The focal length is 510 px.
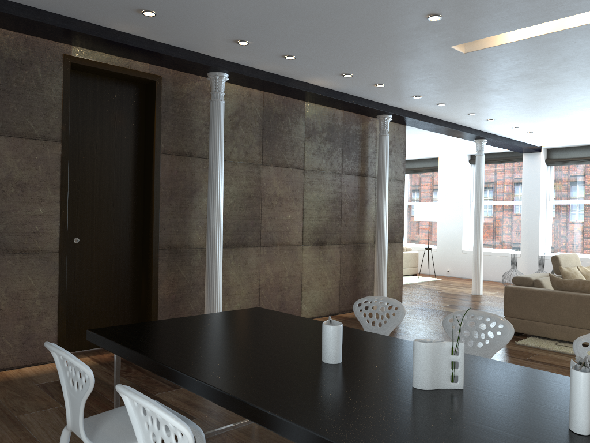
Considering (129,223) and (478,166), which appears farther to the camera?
(478,166)

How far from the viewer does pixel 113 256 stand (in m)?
5.25

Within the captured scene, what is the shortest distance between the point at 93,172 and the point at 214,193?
4.01 feet

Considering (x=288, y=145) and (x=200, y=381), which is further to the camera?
(x=288, y=145)

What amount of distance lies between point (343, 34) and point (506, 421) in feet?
12.2

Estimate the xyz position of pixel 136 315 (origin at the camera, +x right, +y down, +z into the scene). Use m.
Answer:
(-1.69, 1.00, 5.43)

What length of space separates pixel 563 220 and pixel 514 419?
1065cm

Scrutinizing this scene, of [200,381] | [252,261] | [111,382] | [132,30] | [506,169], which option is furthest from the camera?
[506,169]

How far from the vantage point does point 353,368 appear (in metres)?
2.16

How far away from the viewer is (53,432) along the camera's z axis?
3171 millimetres

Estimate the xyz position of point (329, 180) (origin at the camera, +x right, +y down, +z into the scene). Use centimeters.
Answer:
(48, -56, 710)

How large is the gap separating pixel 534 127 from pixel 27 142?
776cm

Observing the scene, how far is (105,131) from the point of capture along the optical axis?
5.17m

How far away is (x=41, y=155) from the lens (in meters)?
4.54

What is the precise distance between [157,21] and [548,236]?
982 centimetres

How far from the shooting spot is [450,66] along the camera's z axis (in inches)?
213

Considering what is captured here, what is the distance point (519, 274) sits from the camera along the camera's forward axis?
34.7ft

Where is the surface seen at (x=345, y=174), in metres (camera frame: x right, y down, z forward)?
(0.73, -0.67, 7.33)

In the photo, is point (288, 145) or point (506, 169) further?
point (506, 169)

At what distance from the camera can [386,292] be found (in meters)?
8.04

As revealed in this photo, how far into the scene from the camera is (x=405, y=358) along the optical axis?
91.6 inches

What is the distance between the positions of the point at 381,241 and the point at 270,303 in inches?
80.3

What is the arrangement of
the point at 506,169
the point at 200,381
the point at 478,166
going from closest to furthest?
the point at 200,381 → the point at 478,166 → the point at 506,169
